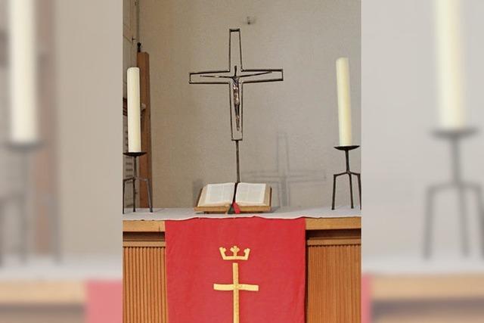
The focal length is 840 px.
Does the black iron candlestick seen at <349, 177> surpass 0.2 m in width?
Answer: No.
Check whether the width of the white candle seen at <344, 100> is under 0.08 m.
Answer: Yes.
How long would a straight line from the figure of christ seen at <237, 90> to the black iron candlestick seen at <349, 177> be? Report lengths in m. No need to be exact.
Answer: 0.8 m.
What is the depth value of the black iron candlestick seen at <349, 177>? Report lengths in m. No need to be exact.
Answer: 4.5 m.
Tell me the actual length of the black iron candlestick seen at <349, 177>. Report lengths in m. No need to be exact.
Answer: 0.3 m.
